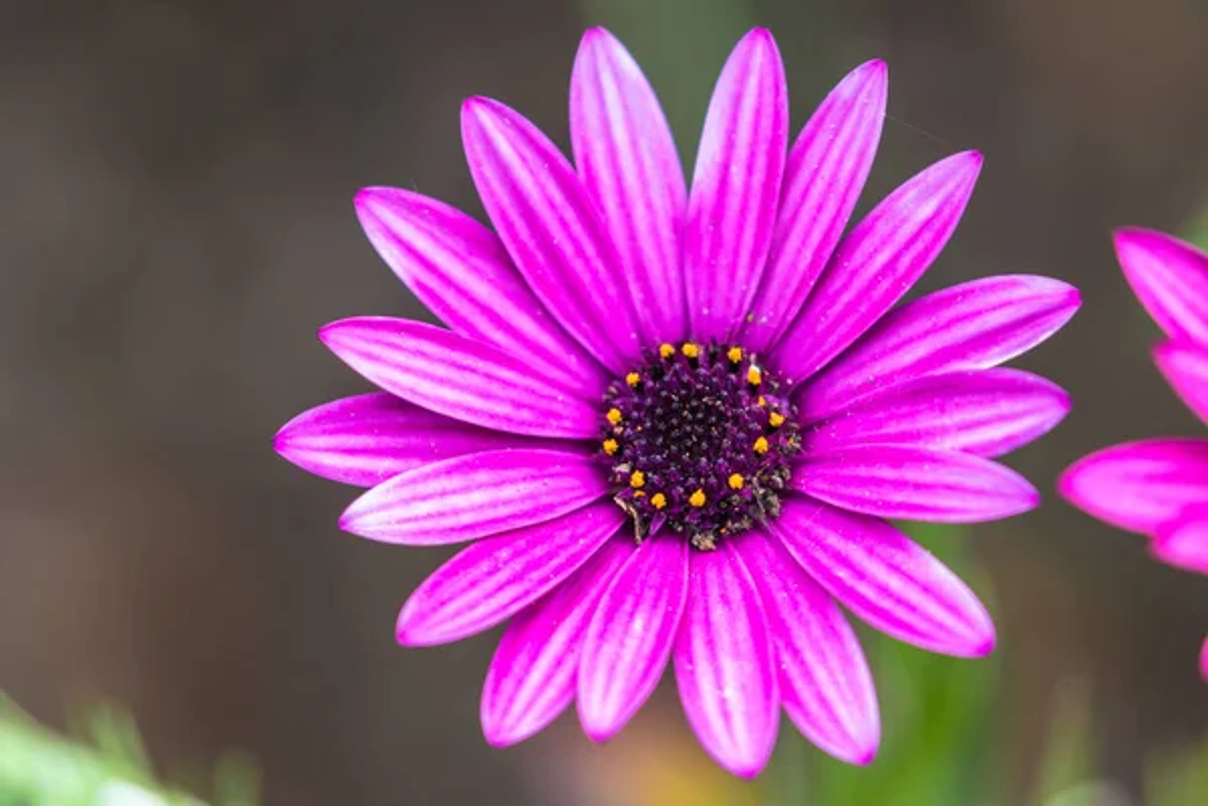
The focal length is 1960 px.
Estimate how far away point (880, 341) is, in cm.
14.0
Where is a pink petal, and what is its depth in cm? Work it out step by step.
Position in the image: (631, 178)
Opposite edges: (594, 29), (671, 339)
Apparent size = √((671 - 594)² + (339 - 29)²) = 319 px
True size ≈ 2.3 cm
Distance from the camera = focal length × true size / apparent size = 1960 × 2.3 / 319 = 14.1 cm
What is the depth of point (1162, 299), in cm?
12.7
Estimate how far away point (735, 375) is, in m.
0.154
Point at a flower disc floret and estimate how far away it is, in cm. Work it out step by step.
Position in the image: (699, 442)
Opposite edges: (695, 343), (701, 549)
Apparent size = √((701 - 695)² + (549 - 343)²) = 206 px
True size ≈ 1.6 cm
Distance from the camera = focal length × true size / apparent size = 1960 × 1.6 / 206 = 15.2 cm
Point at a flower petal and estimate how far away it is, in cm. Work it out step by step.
Position in the image: (737, 186)
Opposite edges: (709, 339), (762, 29)
Apparent size = √((762 - 709)² + (339 - 29)²) = 314 px
True size ≈ 2.3 cm
Distance from the camera = focal length × true size / apparent size = 1960 × 2.3 / 314 = 14.4 cm
